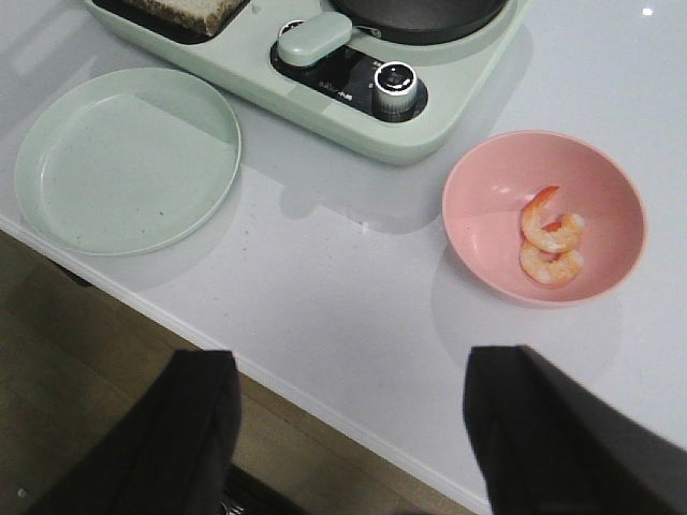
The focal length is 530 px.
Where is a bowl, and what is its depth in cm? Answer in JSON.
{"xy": [484, 203], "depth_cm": 40.7}
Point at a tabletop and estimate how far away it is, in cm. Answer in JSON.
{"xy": [354, 312], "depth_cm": 39.6}
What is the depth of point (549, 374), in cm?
9.6
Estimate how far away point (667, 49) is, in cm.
49.0
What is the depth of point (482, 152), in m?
0.384
